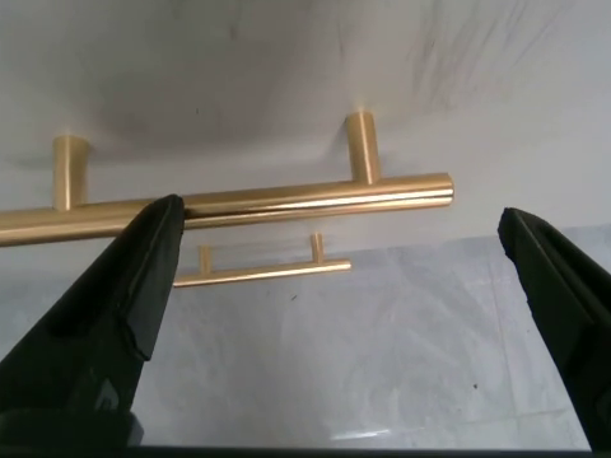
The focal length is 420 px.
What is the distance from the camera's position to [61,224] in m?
0.15

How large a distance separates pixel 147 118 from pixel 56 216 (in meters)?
0.05

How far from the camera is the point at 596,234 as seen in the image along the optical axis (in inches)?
20.56

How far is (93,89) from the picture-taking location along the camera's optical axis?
14.5 cm

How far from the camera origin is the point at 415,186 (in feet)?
0.53

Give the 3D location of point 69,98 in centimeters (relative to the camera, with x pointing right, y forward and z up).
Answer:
(-8.3, 14.7, 4.6)

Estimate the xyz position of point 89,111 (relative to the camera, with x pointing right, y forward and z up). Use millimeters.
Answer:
(-80, 156, 44)

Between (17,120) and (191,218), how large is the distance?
74mm

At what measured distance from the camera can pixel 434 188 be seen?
0.16 m

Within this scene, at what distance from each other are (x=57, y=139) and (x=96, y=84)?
4.2cm

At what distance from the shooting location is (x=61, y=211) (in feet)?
0.51

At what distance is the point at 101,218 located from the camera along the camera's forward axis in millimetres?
155

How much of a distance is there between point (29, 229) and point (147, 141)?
2.24 inches

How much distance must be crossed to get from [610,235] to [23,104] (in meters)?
0.61

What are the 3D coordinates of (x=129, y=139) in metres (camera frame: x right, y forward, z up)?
(-0.075, 0.178, 0.038)

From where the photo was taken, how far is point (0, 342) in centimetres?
49.9

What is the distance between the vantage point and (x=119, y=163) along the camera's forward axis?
7.67 inches
